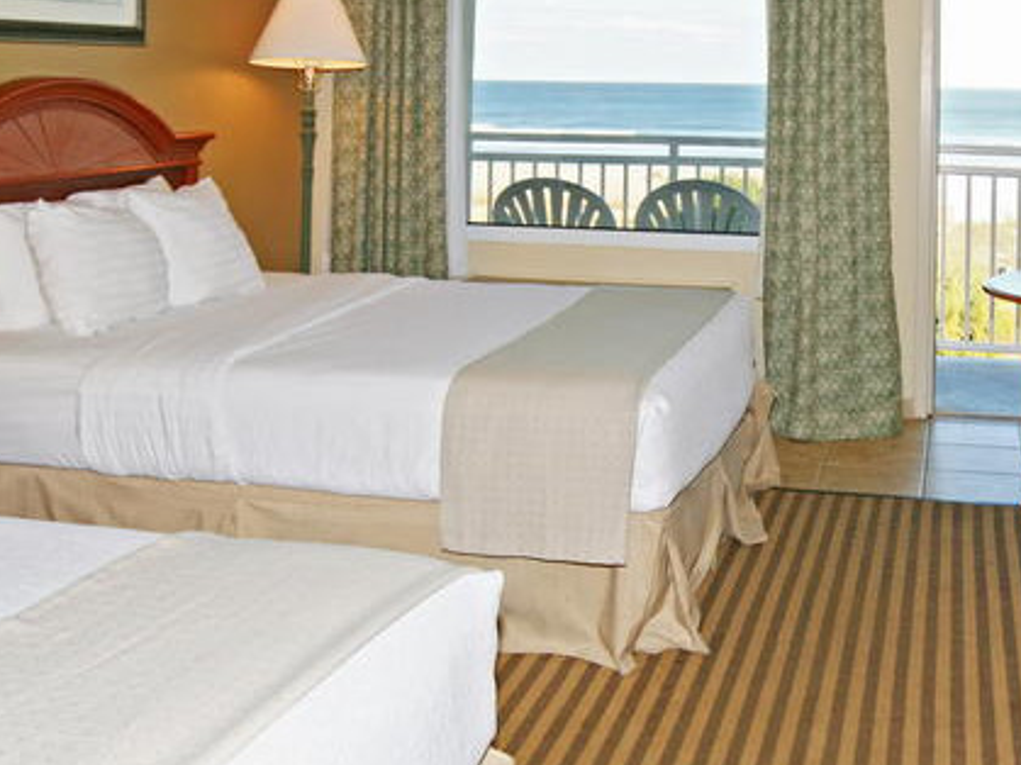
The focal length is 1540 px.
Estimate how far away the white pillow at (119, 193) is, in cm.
476.6
